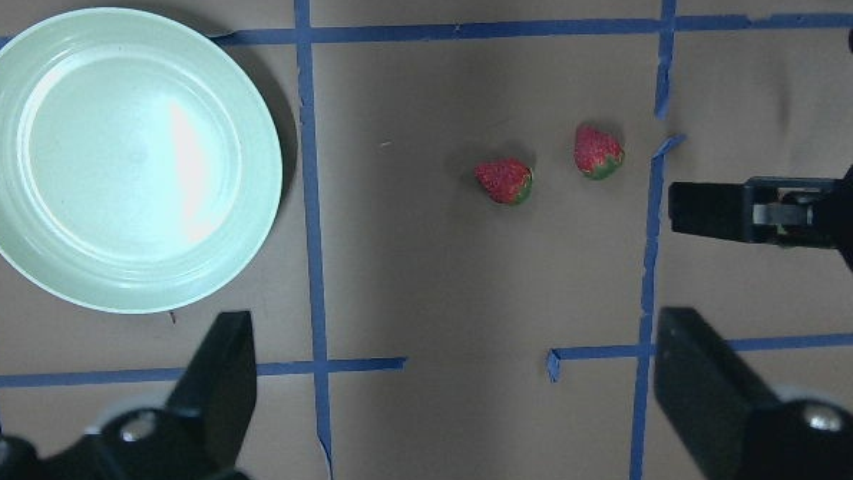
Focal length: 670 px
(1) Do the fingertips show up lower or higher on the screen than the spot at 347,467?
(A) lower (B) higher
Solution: (B) higher
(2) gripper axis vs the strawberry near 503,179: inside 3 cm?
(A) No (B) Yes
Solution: (A) No
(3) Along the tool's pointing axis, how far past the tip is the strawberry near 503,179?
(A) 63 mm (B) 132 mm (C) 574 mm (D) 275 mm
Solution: (D) 275 mm
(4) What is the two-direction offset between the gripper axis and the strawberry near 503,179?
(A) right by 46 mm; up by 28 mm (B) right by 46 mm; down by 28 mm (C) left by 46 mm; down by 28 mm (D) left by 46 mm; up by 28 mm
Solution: (B) right by 46 mm; down by 28 mm
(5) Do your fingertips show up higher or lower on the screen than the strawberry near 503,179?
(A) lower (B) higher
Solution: (A) lower
